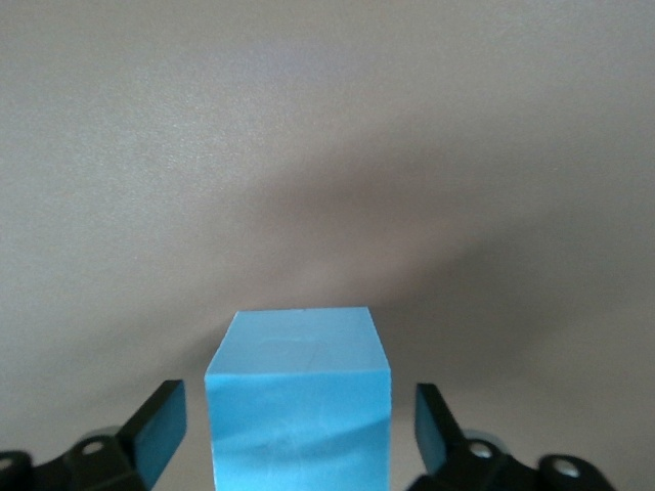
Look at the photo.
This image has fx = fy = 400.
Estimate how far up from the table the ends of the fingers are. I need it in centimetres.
2.6 centimetres
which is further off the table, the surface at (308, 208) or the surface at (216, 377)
the surface at (216, 377)
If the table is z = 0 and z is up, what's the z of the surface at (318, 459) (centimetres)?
6.2 centimetres
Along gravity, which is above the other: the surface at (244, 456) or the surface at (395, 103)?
the surface at (244, 456)
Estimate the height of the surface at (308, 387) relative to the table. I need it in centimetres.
6.0 centimetres
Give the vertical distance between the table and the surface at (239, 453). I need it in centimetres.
6.1 centimetres
